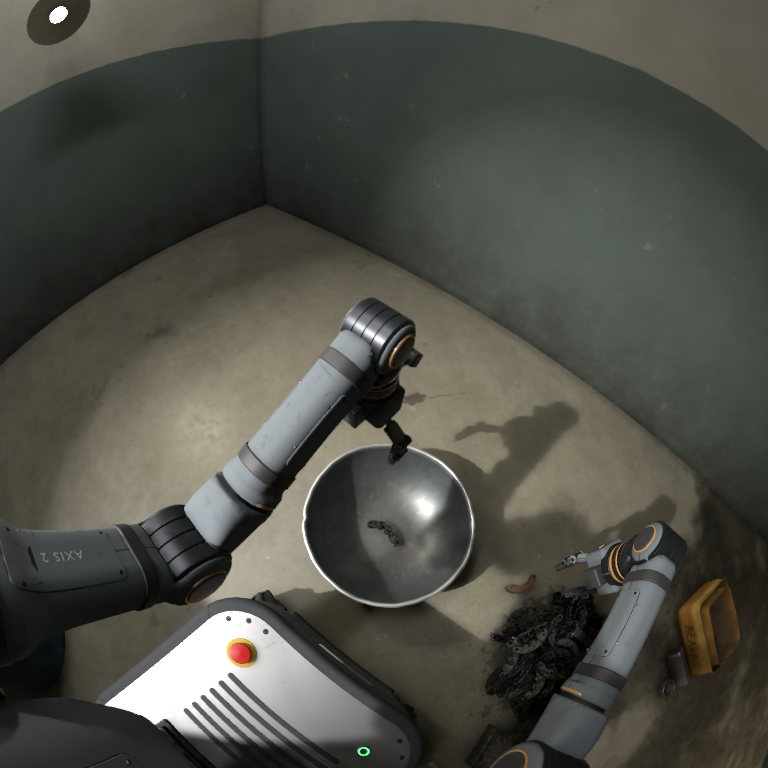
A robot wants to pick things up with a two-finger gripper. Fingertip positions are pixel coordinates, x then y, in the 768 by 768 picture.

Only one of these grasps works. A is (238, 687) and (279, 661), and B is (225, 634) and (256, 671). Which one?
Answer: B

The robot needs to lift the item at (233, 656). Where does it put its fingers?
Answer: [[231, 636], [250, 670]]

